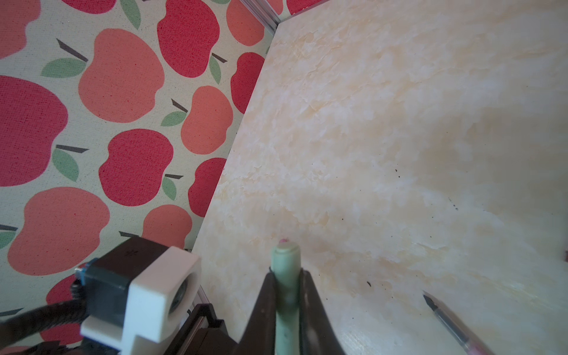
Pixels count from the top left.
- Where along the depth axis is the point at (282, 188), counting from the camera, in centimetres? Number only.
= 39.3
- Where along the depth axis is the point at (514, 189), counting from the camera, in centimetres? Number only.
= 18.6
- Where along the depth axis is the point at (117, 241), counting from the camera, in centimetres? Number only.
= 50.2
